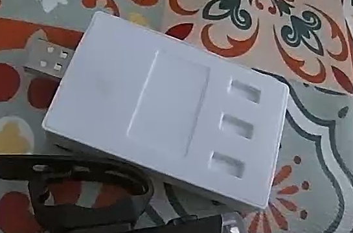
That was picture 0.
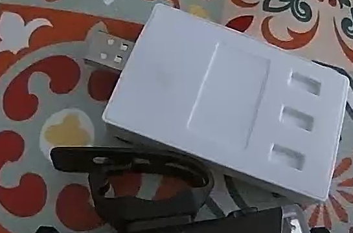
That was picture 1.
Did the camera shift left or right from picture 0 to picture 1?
left
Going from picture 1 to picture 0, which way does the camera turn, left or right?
right
